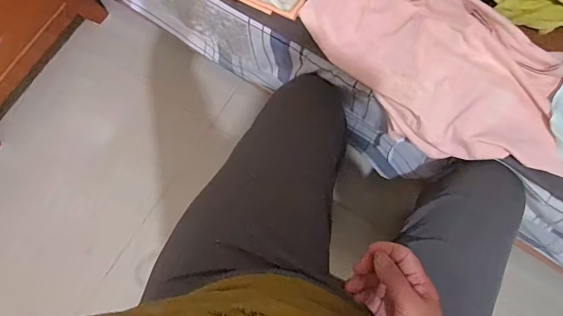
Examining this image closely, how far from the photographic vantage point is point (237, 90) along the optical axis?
1.106 m

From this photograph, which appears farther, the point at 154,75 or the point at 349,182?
the point at 154,75

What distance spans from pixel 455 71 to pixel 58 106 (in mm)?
1083

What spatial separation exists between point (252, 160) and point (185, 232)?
134 millimetres

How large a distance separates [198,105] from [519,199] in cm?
83.3

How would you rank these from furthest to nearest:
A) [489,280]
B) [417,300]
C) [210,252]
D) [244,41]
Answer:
[244,41] > [210,252] > [489,280] > [417,300]

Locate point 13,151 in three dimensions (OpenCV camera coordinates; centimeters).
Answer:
(-68.6, -2.5, 123.7)

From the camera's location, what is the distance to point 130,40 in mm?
1228

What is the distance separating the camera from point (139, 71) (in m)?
1.223

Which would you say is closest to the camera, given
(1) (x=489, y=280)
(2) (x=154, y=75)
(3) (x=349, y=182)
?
(1) (x=489, y=280)

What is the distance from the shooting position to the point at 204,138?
113.0 cm

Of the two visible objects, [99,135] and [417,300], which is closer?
[417,300]

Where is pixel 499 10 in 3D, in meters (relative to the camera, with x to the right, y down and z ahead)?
(0.315, -0.214, 0.557)

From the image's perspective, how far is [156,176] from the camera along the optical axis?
1152 mm

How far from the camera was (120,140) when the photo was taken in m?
1.201

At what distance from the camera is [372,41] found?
23.37 inches

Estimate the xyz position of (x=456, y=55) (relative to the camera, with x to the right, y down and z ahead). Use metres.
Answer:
(0.243, -0.143, 0.547)

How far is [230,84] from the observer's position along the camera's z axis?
1115 millimetres

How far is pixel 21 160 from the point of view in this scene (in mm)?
1228

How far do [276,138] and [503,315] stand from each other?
1011mm

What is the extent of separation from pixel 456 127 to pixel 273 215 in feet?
0.940

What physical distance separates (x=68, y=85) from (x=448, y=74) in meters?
1.063

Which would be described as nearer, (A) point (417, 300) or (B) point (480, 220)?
(A) point (417, 300)
